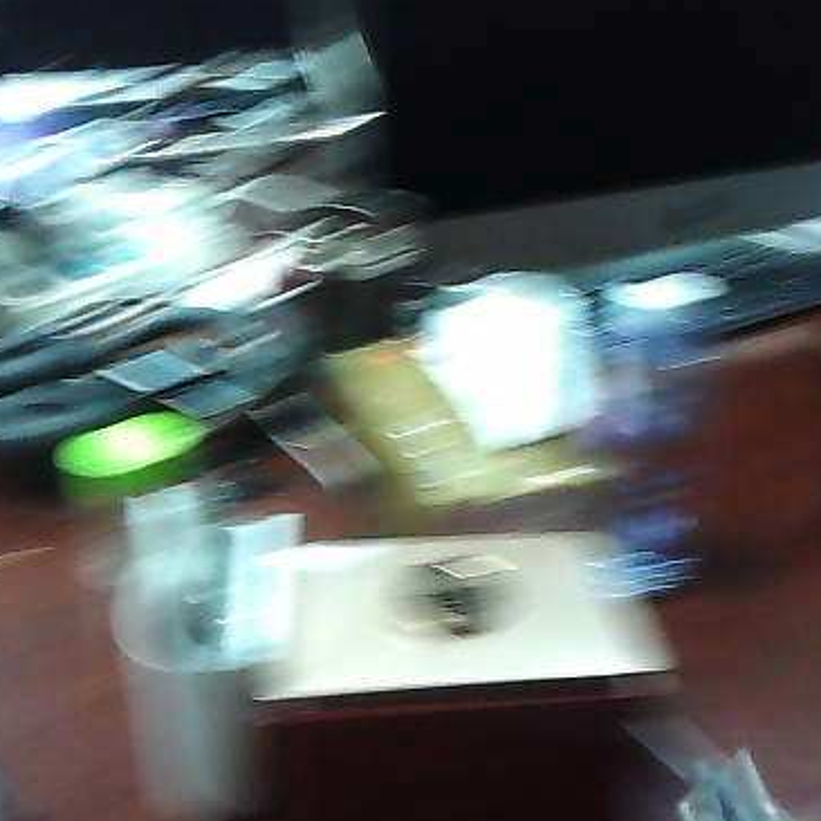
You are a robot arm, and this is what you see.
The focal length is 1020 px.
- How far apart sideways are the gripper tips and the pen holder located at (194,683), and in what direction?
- 9.0 cm to the left
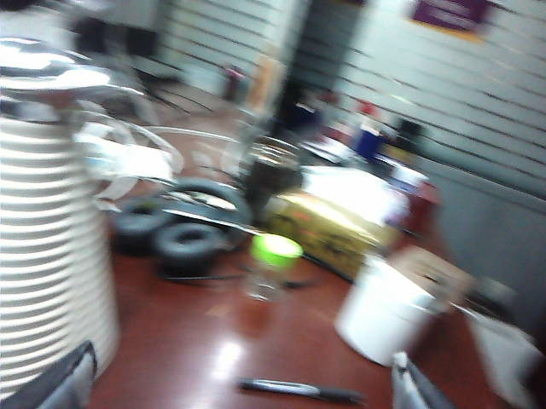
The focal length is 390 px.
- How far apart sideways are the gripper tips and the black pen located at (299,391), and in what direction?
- 2.7 cm to the right
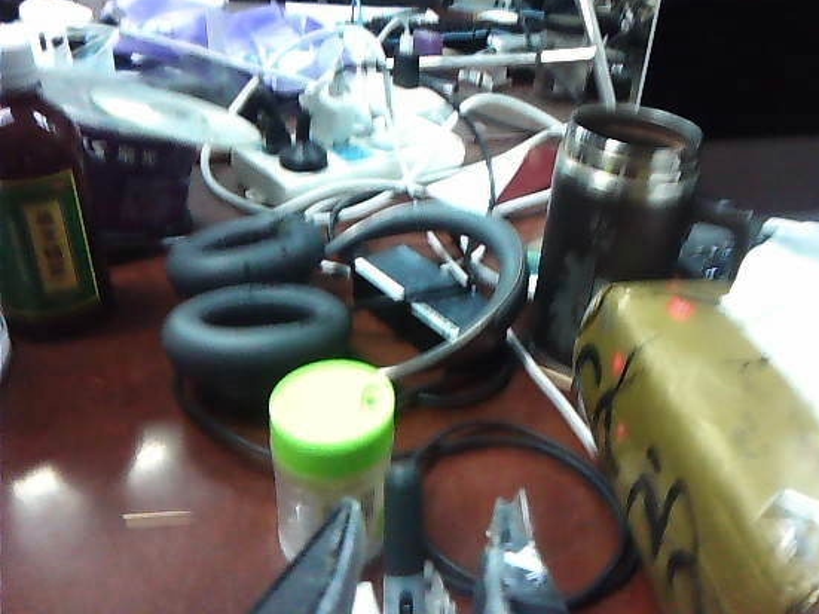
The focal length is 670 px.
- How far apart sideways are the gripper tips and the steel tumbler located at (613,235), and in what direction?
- 7.5 cm to the right
